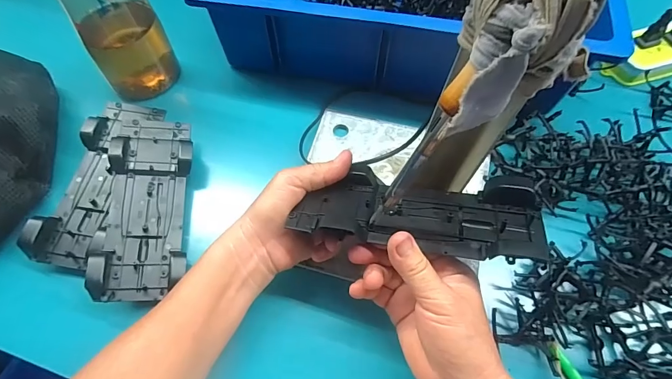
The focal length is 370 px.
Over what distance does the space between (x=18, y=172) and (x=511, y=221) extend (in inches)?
18.46

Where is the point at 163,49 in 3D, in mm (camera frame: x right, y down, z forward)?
(-212, -171, 442)

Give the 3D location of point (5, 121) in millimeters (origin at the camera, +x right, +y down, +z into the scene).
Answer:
(-337, -69, 357)

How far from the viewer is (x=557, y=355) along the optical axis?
1.027 feet

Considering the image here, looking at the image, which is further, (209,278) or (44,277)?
(44,277)

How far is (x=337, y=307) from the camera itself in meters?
0.347

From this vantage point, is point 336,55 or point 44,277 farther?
point 336,55

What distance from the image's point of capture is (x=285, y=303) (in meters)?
0.342

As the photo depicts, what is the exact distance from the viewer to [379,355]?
33.2cm

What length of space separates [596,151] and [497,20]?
0.273 m

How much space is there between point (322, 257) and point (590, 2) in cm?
23.5

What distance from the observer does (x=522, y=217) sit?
11.54 inches

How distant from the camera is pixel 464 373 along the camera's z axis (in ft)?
0.811

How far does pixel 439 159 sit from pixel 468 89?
146mm

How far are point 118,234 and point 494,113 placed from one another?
0.336 metres

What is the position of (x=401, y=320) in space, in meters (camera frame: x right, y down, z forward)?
(0.053, 0.106, 0.297)

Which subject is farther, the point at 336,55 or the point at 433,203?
the point at 336,55

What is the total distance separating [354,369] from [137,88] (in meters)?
0.422

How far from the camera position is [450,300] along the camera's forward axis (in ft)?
0.832

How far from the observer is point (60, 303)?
0.333m

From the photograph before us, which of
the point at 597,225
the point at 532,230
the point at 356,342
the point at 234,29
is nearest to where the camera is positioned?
the point at 532,230

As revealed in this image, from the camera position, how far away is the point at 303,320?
0.342 meters

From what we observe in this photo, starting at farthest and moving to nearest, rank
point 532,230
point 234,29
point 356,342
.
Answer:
1. point 234,29
2. point 356,342
3. point 532,230
